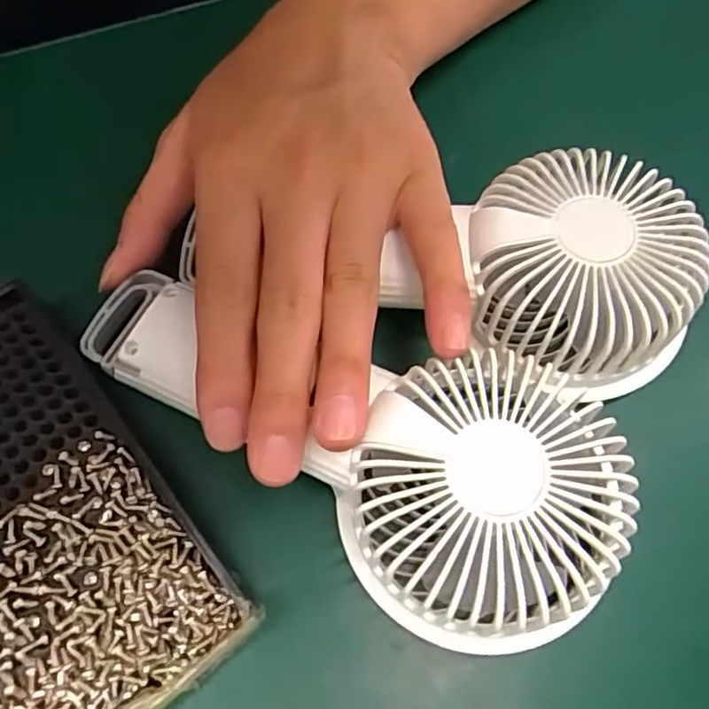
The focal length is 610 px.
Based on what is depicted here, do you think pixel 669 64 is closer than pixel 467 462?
No

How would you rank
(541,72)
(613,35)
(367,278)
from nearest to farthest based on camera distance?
(367,278), (613,35), (541,72)

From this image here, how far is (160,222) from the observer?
0.725 feet

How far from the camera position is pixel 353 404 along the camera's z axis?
174 mm

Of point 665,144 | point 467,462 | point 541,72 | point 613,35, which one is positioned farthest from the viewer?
point 541,72

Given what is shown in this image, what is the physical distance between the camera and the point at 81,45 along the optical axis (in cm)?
29.4

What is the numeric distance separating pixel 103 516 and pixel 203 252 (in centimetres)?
8.6

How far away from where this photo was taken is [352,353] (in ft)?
0.586

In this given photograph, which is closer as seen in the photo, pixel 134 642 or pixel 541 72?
pixel 134 642

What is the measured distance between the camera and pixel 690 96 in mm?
454

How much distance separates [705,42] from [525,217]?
1.207ft

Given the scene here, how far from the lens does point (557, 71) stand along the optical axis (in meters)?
0.572

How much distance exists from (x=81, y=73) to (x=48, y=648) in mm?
253

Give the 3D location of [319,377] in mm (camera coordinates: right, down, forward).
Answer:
(-10, 7, 180)

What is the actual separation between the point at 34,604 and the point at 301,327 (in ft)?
0.361

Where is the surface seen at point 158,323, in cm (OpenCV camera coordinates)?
(-6.4, -1.0, 20.1)

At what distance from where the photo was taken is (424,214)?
19.7cm

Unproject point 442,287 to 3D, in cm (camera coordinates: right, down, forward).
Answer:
(2.7, -2.0, 18.5)

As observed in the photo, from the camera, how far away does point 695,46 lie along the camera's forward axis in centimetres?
46.1

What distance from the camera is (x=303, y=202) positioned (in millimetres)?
190

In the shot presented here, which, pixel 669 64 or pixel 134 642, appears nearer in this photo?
pixel 134 642

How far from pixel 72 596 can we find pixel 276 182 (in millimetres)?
136
